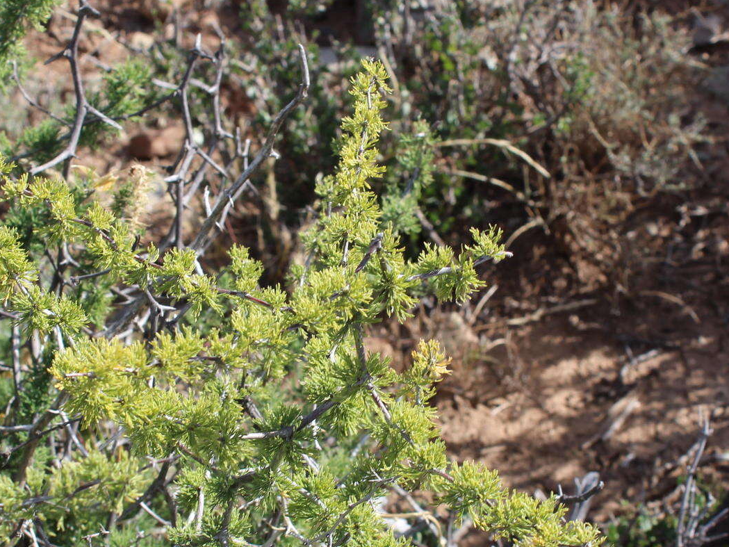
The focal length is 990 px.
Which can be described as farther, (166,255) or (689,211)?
(689,211)

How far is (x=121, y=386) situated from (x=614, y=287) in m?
2.76

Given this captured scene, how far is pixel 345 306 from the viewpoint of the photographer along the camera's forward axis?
4.55ft

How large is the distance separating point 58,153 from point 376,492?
141 cm

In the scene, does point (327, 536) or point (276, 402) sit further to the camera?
point (276, 402)

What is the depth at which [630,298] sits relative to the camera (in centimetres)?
368

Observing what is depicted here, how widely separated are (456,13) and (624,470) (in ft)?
6.21

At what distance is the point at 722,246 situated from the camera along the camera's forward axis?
381cm

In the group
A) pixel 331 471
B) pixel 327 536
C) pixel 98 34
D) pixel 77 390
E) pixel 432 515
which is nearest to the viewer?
pixel 77 390

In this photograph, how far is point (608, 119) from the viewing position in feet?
12.5

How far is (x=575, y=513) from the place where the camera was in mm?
2502

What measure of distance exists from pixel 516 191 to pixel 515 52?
555mm

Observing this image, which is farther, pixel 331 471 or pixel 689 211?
pixel 689 211

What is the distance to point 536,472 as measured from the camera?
319 cm

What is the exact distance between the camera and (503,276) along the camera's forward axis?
383 cm

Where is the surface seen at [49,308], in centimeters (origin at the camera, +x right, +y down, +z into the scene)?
(-51, 6, 157)

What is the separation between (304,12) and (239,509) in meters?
2.94

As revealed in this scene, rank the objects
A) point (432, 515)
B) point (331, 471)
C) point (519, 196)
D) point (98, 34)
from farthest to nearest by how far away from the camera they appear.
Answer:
1. point (98, 34)
2. point (519, 196)
3. point (432, 515)
4. point (331, 471)

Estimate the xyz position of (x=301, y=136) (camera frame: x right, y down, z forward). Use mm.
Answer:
(-235, -502, 3683)

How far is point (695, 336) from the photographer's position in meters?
3.55

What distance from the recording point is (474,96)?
3.74 meters

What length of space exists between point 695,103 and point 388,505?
2418mm

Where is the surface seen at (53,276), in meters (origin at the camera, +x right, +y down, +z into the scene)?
(-0.79, 0.01, 2.50)
